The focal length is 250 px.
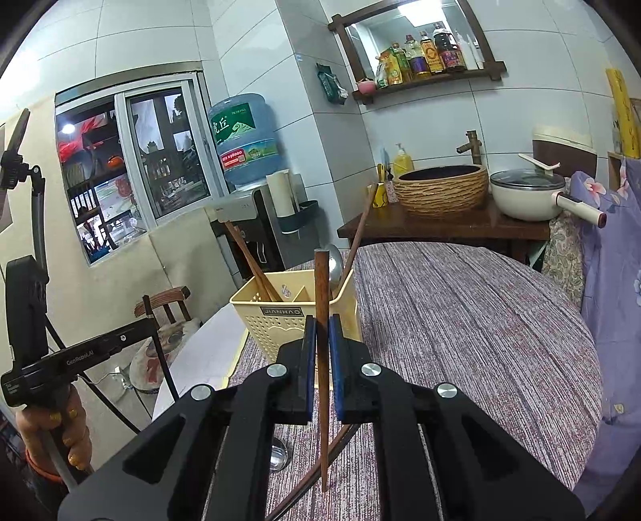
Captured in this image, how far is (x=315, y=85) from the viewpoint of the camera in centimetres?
85.4

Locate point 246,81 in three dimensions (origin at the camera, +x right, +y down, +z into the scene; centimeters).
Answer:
(-36.2, -86.8, 94.3)

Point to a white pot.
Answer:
(529, 192)

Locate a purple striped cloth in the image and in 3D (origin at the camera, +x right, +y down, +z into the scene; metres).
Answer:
(461, 321), at (0.226, 0.100, 0.342)

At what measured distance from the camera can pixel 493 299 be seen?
1.153 feet

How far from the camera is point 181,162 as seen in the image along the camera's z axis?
3.285 ft

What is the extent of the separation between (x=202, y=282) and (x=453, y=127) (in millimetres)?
1352

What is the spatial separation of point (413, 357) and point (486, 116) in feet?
3.484

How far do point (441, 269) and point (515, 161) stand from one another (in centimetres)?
79.6

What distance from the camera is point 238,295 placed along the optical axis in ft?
0.978

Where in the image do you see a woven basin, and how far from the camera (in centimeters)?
(441, 188), 68.8 centimeters

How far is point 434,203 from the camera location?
0.732m

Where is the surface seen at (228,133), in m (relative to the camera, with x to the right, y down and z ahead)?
(-0.367, -0.498, 0.838)

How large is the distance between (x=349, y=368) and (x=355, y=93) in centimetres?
128.1

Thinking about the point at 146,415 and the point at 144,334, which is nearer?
the point at 144,334

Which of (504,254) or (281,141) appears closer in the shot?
(504,254)

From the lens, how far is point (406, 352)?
32.7 cm

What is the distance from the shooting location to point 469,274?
1.449 feet

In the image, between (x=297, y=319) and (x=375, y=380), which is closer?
(x=375, y=380)

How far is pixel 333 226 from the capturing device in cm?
106.8

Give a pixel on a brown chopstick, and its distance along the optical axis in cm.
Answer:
[321,289], 11.4 cm
